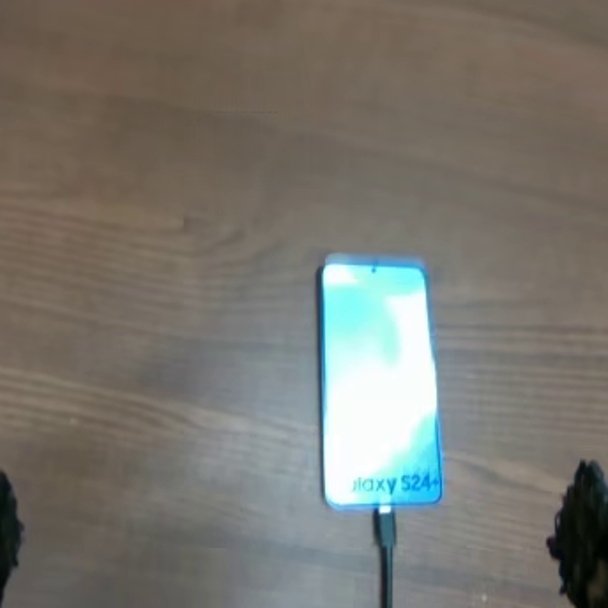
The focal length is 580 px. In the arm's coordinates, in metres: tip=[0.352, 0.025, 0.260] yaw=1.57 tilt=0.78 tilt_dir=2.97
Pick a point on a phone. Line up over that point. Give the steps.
Phone: at (380, 432)
Where the gripper would land: (220, 489)
Offset right in the picture ≈ 0.099 m
Offset up in the picture ≈ 0.036 m
Picture right, in the arm's axes = (cos(yaw), sin(yaw)) = (cos(1.57), sin(1.57)) = (0.001, 1.000)
Picture up, in the arm's axes = (-sin(yaw), cos(yaw)) = (-1.000, 0.001)
Move = offset right · picture right + offset up · picture up = 0.099 · (0.001, 1.000) + 0.036 · (-1.000, 0.001) = (-0.036, 0.099) m
Goal = tip + move = (0.352, 0.025) + (-0.036, 0.099) = (0.316, 0.124) m
Distance to move = √((-0.036)² + 0.099²) = 0.105 m
Already lined up (within 0.02 m)? 0.105 ≥ 0.02, so no
